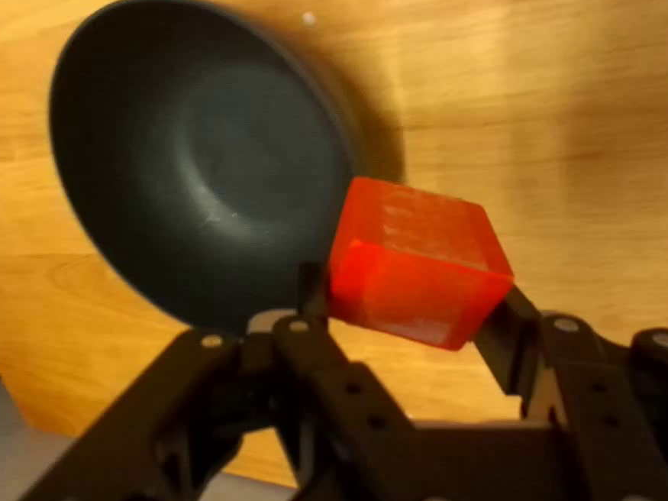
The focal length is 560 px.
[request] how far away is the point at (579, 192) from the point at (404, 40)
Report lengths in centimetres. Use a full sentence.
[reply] The segment joining the point at (404, 40) and the point at (579, 192) has a length of 10.2 cm.
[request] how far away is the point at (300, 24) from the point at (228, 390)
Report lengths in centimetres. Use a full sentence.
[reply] The segment joining the point at (228, 390) and the point at (300, 24) has a length of 20.6 cm.
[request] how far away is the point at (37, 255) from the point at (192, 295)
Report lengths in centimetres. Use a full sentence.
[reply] The segment joining the point at (192, 295) and the point at (37, 255) has a length of 20.8 cm.
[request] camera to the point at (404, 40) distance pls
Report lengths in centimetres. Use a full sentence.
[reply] The scene depth at the point at (404, 40) is 25.2 cm.
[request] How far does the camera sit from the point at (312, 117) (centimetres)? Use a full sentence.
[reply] Measured from the camera, the point at (312, 117) is 28.5 cm away.
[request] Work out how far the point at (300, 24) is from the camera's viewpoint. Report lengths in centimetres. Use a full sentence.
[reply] The distance from the camera to the point at (300, 24) is 26.6 cm.
